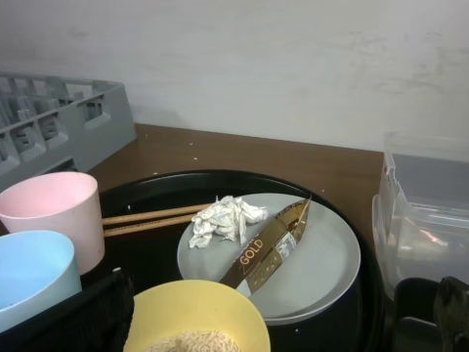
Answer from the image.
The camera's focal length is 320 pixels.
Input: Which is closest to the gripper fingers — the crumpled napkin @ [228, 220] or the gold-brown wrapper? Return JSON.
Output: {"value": "gold-brown wrapper"}
